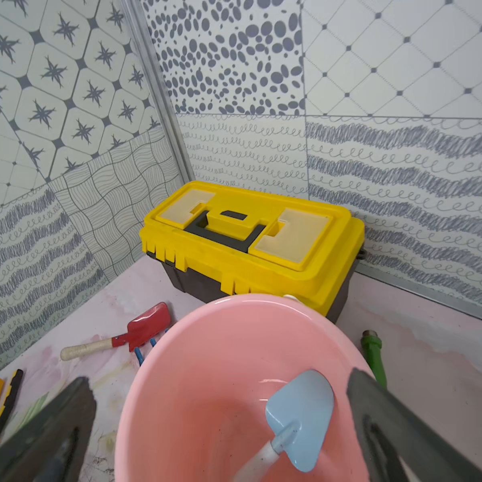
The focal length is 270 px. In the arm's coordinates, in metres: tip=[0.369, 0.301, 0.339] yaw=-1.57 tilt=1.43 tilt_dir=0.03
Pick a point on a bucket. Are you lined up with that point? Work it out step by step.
Bucket: at (246, 342)
Going straight down, the gripper lands: below the image
Offset right in the image ≈ -0.009 m
Offset up in the image ≈ 0.149 m
Image right, in the arm's axes = (cos(yaw), sin(yaw)) = (cos(-1.57), sin(-1.57)) = (0.001, -1.000)
Image up, in the arm's axes = (-sin(yaw), cos(yaw)) = (1.000, 0.001)
Move = offset right * image right + offset up * image up = -0.009 * (0.001, -1.000) + 0.149 * (1.000, 0.001) = (0.149, 0.009) m
New position = tip + move = (0.369, 0.301) + (0.149, 0.009) = (0.518, 0.310) m
Distance to move = sqrt(0.149^2 + 0.009^2) = 0.149 m
Lined up (within 0.02 m)? 0.149 >= 0.02, so no
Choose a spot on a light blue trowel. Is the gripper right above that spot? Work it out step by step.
Light blue trowel: at (300, 407)
Going straight down, the gripper lands: below the image
Offset right in the image ≈ 0.038 m
Offset up in the image ≈ 0.089 m
Image right, in the arm's axes = (cos(yaw), sin(yaw)) = (cos(-1.57), sin(-1.57)) = (0.001, -1.000)
Image up, in the arm's axes = (-sin(yaw), cos(yaw)) = (1.000, 0.001)
Move = offset right * image right + offset up * image up = 0.038 * (0.001, -1.000) + 0.089 * (1.000, 0.001) = (0.089, -0.038) m
New position = tip + move = (0.369, 0.301) + (0.089, -0.038) = (0.458, 0.263) m
Distance to move = sqrt(0.089^2 + (-0.038)^2) = 0.097 m
Lined up (within 0.02 m)? 0.097 >= 0.02, so no
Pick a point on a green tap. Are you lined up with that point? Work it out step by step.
Green tap: at (370, 342)
Going straight down, the gripper lands: below the image
Offset right in the image ≈ 0.159 m
Offset up in the image ≈ 0.192 m
Image right, in the arm's axes = (cos(yaw), sin(yaw)) = (cos(-1.57), sin(-1.57)) = (0.001, -1.000)
Image up, in the arm's axes = (-sin(yaw), cos(yaw)) = (1.000, 0.001)
Move = offset right * image right + offset up * image up = 0.159 * (0.001, -1.000) + 0.192 * (1.000, 0.001) = (0.192, -0.159) m
New position = tip + move = (0.369, 0.301) + (0.192, -0.159) = (0.561, 0.142) m
Distance to move = sqrt(0.192^2 + (-0.159)^2) = 0.249 m
Lined up (within 0.02 m)? 0.249 >= 0.02, so no
